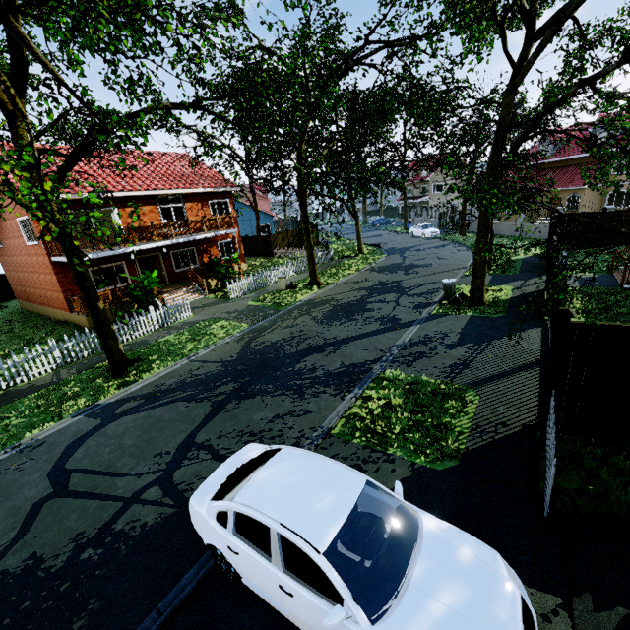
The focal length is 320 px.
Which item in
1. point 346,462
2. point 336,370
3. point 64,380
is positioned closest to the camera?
point 346,462

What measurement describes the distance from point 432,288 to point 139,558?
52.4 feet

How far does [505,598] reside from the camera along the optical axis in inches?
129

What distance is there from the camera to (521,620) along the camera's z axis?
315 centimetres

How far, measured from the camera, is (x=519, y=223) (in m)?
28.1

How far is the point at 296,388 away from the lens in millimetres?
9328

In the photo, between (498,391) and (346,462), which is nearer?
(346,462)

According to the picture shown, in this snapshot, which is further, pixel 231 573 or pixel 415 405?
pixel 415 405

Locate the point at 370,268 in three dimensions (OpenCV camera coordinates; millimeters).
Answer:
(4188, -3521, 23719)

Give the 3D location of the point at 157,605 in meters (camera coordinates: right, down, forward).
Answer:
(-2.25, 4.14, 4.48)

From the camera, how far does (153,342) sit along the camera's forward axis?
13945mm

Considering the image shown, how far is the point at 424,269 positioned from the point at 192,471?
18.9 metres

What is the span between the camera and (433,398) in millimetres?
7867

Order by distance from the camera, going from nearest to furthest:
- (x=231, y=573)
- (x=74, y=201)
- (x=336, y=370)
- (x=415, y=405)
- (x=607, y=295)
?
1. (x=231, y=573)
2. (x=415, y=405)
3. (x=336, y=370)
4. (x=607, y=295)
5. (x=74, y=201)

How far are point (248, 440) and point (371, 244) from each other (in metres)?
30.6

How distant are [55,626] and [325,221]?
79897mm

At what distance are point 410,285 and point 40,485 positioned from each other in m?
16.9

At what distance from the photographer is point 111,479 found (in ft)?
22.2

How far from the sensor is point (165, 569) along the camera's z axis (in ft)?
16.1

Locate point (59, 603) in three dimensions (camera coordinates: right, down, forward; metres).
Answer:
(-3.75, 4.24, 4.62)

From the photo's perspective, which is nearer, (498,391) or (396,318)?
(498,391)

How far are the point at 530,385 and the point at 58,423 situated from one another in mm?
12865

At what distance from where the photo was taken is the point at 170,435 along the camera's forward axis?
26.0ft
